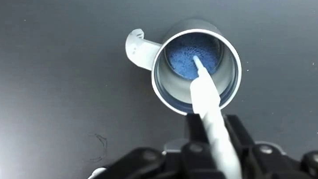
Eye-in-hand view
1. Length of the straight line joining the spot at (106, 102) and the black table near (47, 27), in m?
0.160 m
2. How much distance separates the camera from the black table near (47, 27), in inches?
21.6 in
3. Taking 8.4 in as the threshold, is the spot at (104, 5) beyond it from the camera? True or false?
True
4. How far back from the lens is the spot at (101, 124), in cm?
57.8 cm
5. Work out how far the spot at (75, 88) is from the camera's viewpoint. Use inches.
22.3 in
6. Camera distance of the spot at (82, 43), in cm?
54.8 cm
